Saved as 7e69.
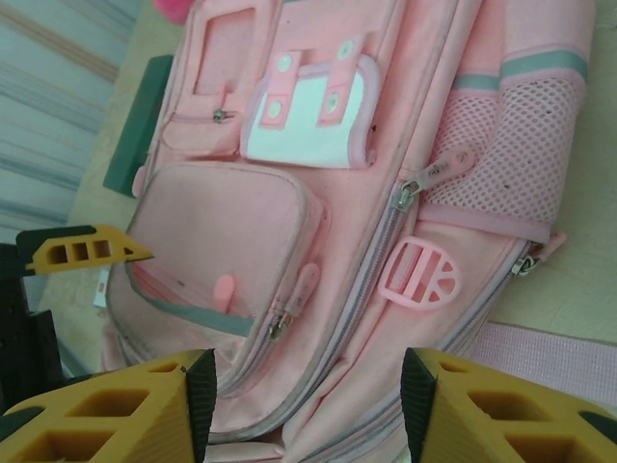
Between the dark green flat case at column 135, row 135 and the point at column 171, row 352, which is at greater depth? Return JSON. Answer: {"value": "dark green flat case at column 135, row 135"}
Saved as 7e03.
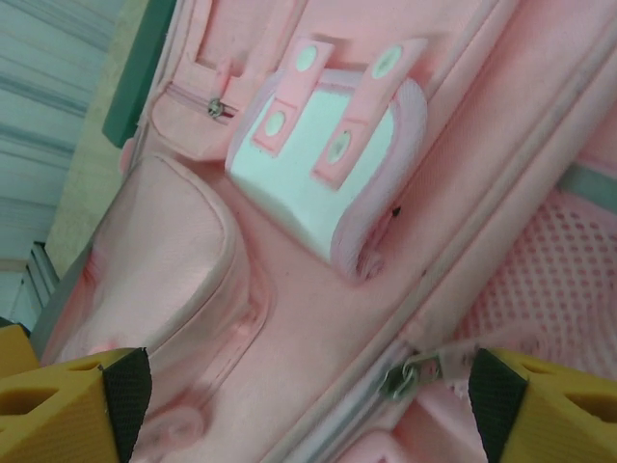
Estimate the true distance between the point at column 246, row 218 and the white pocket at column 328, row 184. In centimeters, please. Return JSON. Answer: {"value_cm": 6.7}
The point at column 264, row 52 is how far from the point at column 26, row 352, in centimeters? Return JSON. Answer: {"value_cm": 20.1}
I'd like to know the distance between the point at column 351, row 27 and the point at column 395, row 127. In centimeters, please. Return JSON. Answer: {"value_cm": 7.7}
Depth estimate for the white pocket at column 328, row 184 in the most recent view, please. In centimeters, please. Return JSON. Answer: {"value_cm": 13.5}
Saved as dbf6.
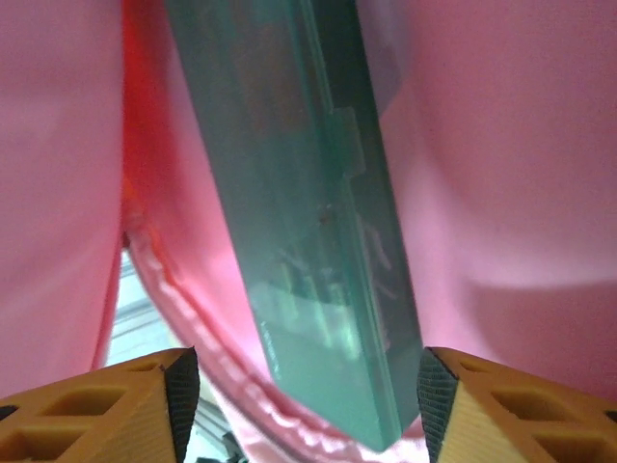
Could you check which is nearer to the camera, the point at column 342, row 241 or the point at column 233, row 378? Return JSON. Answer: {"value": "point at column 342, row 241"}
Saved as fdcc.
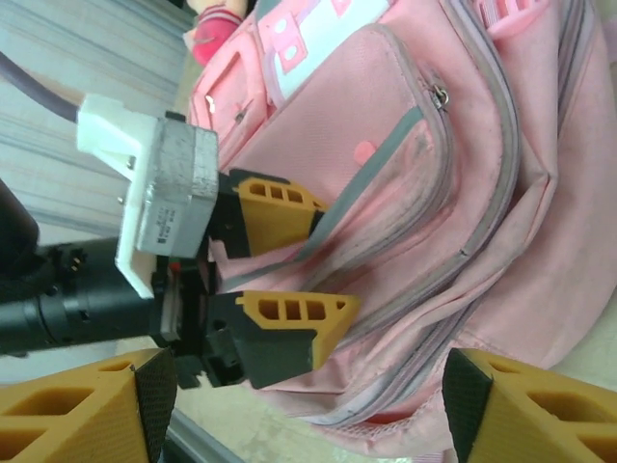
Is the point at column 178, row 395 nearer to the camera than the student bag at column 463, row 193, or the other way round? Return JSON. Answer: {"value": "student bag at column 463, row 193"}
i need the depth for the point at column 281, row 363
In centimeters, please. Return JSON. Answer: {"value_cm": 17.7}
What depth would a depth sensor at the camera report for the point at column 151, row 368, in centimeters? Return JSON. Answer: {"value_cm": 8.3}
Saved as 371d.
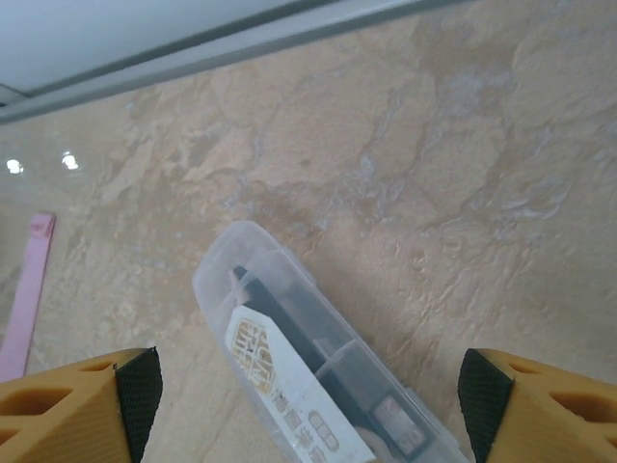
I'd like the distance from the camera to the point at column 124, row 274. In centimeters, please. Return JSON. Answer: {"value_cm": 20.7}
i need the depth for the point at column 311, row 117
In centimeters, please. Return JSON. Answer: {"value_cm": 16.0}
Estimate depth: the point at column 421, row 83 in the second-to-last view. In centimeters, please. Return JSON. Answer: {"value_cm": 20.0}
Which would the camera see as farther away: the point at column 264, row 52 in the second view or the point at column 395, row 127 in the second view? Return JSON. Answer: {"value": "point at column 264, row 52 in the second view"}
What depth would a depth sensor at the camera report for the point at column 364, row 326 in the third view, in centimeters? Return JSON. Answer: {"value_cm": 11.3}
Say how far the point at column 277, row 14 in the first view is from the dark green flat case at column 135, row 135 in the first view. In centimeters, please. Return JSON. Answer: {"value_cm": 28.8}
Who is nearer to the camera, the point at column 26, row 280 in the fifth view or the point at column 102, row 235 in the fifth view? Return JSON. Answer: {"value": "point at column 102, row 235 in the fifth view"}
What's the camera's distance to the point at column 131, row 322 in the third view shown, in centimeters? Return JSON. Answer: {"value_cm": 66.7}
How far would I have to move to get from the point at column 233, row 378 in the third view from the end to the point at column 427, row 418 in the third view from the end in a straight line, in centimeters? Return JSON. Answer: {"value_cm": 15.8}
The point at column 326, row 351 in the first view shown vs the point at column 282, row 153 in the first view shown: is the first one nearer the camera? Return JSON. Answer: {"value": true}
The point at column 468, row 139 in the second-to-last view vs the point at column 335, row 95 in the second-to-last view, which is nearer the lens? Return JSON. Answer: {"value": "point at column 468, row 139 in the second-to-last view"}
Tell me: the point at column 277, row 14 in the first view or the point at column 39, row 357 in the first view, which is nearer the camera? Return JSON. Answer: {"value": "point at column 39, row 357 in the first view"}
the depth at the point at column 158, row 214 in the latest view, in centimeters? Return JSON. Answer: {"value_cm": 20.1}
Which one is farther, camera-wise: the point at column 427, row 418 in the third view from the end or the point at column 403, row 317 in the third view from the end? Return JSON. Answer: {"value": "point at column 403, row 317 in the third view from the end"}
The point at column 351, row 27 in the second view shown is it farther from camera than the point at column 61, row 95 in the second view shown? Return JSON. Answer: {"value": false}
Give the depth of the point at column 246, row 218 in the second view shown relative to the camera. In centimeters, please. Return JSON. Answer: {"value_cm": 19.0}
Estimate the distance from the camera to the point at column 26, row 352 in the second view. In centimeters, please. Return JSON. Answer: {"value_cm": 19.1}
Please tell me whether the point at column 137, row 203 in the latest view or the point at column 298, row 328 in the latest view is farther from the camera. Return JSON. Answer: {"value": "point at column 137, row 203 in the latest view"}
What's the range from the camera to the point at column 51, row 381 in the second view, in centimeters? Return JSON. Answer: {"value_cm": 7.3}
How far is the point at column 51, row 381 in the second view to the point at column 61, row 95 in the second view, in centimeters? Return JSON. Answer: {"value_cm": 67.7}
